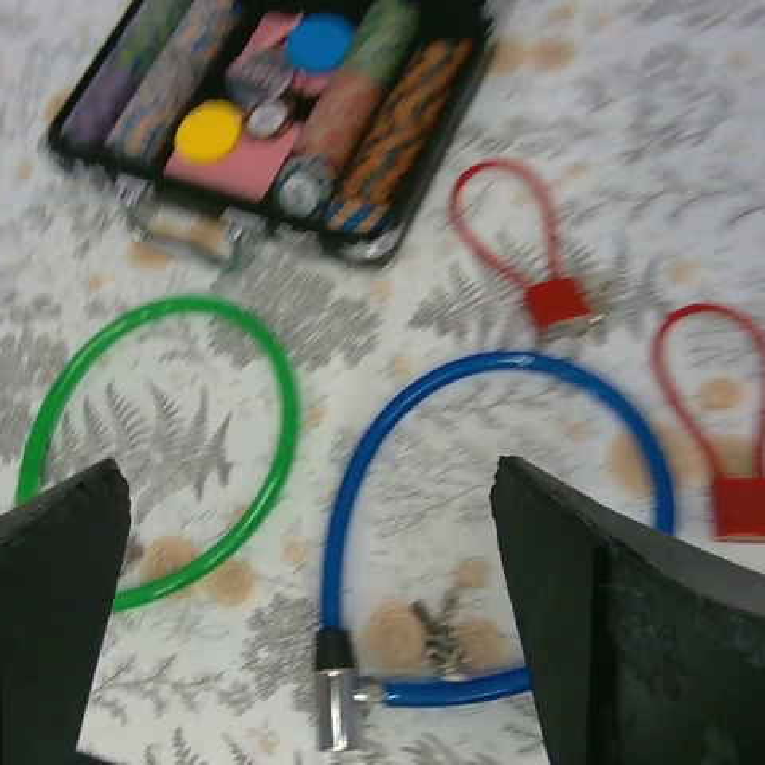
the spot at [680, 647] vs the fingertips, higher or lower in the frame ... lower
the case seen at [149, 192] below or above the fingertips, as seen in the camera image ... above
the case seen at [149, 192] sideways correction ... 4.6 in to the left
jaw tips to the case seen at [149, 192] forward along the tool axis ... 13.6 in
